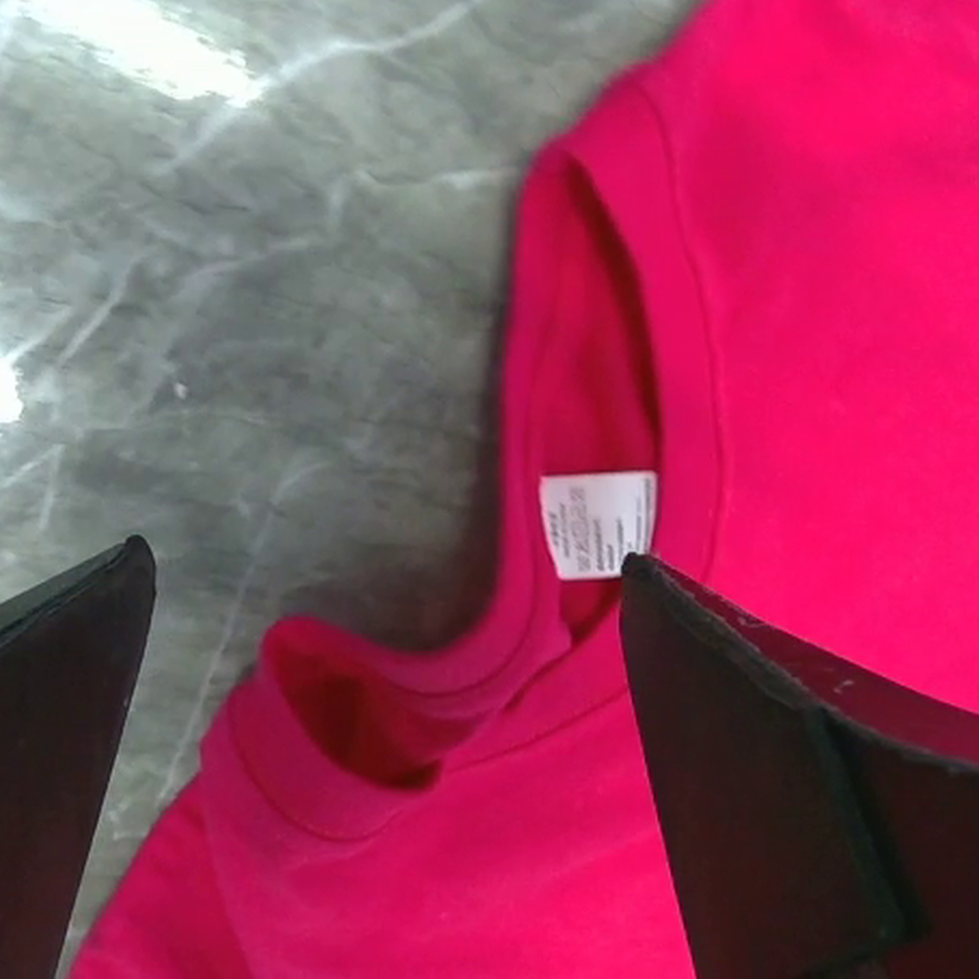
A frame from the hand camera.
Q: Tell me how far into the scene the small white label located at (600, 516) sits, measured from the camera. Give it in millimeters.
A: 206 millimeters
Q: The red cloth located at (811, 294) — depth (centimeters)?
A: 21.4 centimeters
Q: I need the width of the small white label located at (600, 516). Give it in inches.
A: 1.1 inches
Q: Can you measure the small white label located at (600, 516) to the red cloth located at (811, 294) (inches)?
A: 3.1 inches
